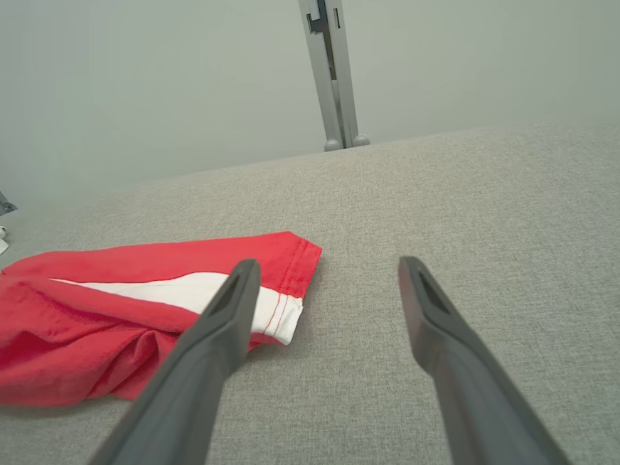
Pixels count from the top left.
How far into the scene is the point at x=366, y=335, counting from the camera, in centimetres? A rough figure will do. Spell it out.
twenty-three centimetres
I wonder if the point at x=129, y=94 is further away from the camera than the shorts near x=110, y=311.
yes
Distance of the point at x=525, y=80 from the lens, in centimetres? A rough figure will do. Spell it out.
seventy-four centimetres
Is the point at x=468, y=291 or the point at x=211, y=13 the nearer one?
the point at x=468, y=291
